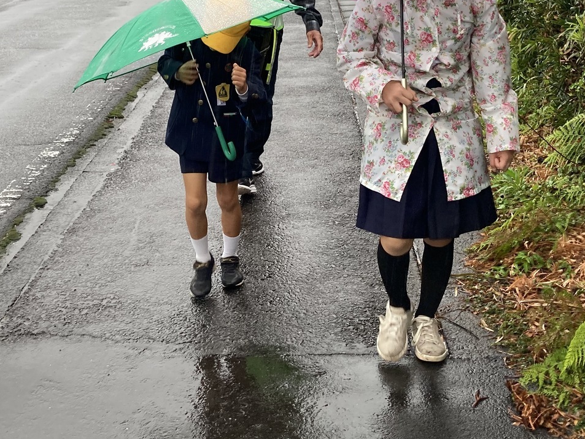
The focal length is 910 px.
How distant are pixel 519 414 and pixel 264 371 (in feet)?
3.27

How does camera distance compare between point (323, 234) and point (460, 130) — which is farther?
point (323, 234)

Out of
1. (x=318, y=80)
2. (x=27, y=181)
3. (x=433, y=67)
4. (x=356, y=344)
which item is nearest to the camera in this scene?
(x=433, y=67)

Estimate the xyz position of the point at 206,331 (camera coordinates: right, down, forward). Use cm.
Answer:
(-39, 50, 412)

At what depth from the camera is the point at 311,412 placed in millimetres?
3475

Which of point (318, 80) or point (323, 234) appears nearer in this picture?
point (323, 234)

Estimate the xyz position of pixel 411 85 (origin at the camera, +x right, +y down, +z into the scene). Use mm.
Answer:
(443, -500, 3387)

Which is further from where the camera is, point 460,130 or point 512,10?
point 512,10

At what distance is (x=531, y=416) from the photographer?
3.41 m

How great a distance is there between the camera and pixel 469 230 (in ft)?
11.5

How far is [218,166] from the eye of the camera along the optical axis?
4201mm

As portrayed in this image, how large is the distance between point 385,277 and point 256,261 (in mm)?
1238

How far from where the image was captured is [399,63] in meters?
3.38

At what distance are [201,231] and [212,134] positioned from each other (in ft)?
1.71

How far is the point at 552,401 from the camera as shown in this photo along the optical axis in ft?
11.5

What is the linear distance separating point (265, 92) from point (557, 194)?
165 cm

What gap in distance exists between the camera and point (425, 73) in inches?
132

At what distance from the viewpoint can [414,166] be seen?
11.1 feet

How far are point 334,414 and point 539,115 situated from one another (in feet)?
10.1

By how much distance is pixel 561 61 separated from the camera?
5418 mm

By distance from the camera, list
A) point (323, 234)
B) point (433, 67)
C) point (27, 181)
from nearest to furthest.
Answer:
point (433, 67) < point (323, 234) < point (27, 181)

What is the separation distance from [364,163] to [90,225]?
7.87 ft

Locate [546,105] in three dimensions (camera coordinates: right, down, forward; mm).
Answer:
(1611, -732, 5848)
